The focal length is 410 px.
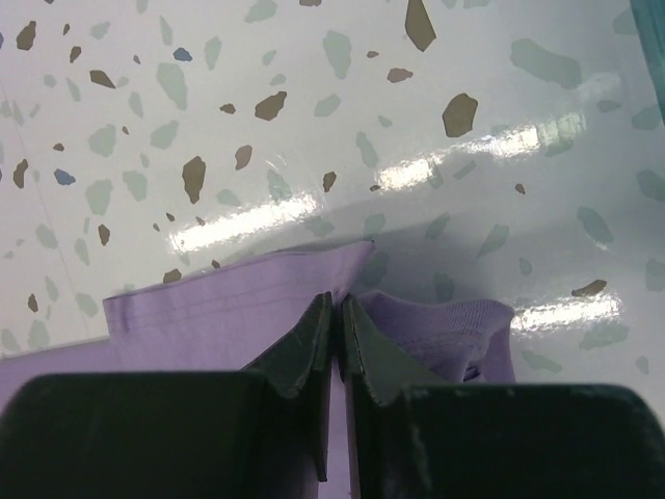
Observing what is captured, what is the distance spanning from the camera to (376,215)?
0.653 feet

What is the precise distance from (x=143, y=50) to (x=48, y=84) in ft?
0.230

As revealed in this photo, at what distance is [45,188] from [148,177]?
7.8cm

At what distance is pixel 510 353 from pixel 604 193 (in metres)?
0.082

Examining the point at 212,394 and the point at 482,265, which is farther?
the point at 482,265

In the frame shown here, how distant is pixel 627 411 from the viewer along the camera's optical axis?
0.032 m

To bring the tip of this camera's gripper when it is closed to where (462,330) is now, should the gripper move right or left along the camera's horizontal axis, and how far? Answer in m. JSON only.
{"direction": "right", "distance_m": 0.059}

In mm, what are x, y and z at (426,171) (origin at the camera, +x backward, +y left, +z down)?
(-189, -40, -39)

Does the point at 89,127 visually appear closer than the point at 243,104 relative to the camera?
No

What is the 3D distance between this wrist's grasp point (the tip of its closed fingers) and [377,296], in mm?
54

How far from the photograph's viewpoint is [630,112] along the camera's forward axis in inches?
6.45

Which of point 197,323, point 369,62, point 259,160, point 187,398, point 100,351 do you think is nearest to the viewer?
point 187,398

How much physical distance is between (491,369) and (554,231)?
0.070m

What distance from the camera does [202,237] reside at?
0.227 meters

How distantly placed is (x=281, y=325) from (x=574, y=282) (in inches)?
5.66

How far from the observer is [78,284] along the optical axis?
0.258 m

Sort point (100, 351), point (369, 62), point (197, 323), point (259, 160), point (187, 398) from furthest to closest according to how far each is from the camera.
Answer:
point (100, 351) → point (197, 323) → point (259, 160) → point (369, 62) → point (187, 398)

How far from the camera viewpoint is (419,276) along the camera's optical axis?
7.82 inches

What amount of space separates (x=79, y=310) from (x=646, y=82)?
0.325 meters

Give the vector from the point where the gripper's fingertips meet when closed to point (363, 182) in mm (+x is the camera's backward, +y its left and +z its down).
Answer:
(-48, -12, -53)

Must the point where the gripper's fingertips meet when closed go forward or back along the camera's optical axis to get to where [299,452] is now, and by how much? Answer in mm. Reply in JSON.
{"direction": "back", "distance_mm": 93}

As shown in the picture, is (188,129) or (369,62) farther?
(188,129)

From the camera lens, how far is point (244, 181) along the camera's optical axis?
0.214m

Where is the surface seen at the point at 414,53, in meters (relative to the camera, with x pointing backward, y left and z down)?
(-0.182, -0.033, -0.090)

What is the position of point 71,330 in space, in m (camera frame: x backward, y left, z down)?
(-0.267, 0.178, 0.049)

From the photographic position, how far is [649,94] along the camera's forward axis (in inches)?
6.33

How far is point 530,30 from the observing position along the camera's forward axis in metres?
0.168
